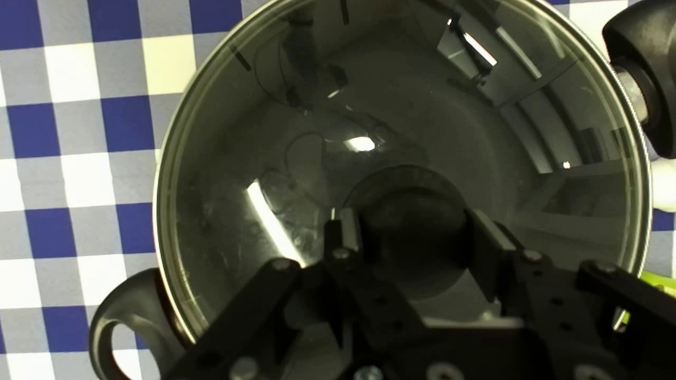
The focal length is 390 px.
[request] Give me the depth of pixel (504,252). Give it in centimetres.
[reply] Estimated at 12.9 centimetres.
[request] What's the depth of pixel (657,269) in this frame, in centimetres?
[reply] That's 30.8 centimetres.
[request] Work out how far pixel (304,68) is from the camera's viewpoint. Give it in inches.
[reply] Looks like 7.7 inches.
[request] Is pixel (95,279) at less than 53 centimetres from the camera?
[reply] Yes
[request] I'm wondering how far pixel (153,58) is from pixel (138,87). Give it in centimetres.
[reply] ~2.6 centimetres
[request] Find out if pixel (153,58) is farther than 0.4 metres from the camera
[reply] No
